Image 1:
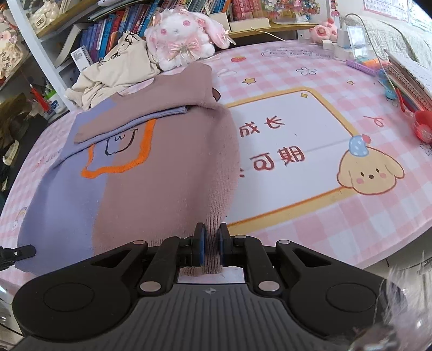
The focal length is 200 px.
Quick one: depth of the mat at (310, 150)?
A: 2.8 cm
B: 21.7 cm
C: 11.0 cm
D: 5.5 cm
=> B: 21.7 cm
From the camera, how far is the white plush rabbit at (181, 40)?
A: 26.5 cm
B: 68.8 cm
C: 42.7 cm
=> C: 42.7 cm
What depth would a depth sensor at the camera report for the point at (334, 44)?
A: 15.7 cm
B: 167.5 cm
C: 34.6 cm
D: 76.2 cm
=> C: 34.6 cm
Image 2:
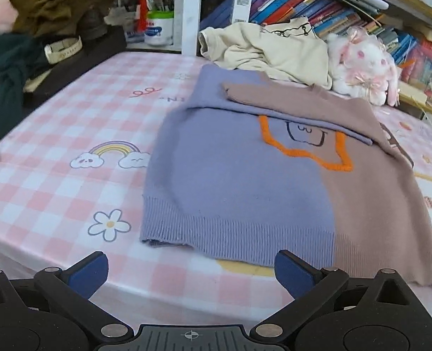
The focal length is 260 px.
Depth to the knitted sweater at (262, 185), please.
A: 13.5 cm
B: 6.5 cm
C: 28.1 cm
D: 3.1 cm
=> C: 28.1 cm
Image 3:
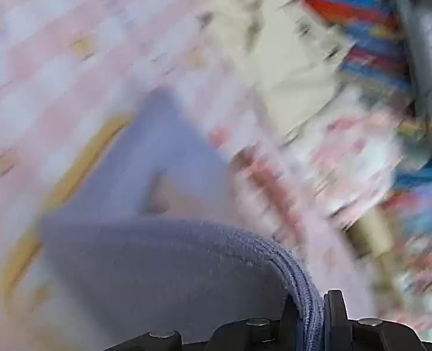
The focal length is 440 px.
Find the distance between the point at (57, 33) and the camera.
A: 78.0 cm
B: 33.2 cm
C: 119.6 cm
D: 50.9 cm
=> B: 33.2 cm
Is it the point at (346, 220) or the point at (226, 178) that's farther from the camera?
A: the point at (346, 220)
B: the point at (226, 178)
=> A: the point at (346, 220)
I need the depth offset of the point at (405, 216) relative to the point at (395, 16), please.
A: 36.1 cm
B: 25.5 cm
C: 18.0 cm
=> C: 18.0 cm
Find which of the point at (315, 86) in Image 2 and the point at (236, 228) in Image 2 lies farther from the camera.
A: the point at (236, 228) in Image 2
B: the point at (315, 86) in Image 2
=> B: the point at (315, 86) in Image 2
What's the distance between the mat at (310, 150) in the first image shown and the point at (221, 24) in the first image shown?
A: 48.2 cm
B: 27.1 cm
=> A: 48.2 cm
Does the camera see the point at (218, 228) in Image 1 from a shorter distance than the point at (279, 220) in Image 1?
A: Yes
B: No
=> A: Yes
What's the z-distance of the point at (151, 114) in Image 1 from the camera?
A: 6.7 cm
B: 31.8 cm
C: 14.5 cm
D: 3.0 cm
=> B: 31.8 cm
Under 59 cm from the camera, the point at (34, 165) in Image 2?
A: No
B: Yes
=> B: Yes
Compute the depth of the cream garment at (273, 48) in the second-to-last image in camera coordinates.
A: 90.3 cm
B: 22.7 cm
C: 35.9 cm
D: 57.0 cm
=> D: 57.0 cm
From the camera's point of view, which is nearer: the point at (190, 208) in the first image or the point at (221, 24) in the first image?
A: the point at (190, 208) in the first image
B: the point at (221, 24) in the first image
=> A: the point at (190, 208) in the first image
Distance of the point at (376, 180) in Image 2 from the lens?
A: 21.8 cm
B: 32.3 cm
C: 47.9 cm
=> B: 32.3 cm
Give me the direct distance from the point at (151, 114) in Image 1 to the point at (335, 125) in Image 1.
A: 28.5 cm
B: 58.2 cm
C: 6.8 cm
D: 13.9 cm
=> A: 28.5 cm
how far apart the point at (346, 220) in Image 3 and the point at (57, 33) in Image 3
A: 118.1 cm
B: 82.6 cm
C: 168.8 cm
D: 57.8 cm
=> D: 57.8 cm
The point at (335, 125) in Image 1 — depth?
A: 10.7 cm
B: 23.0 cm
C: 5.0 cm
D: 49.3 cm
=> B: 23.0 cm
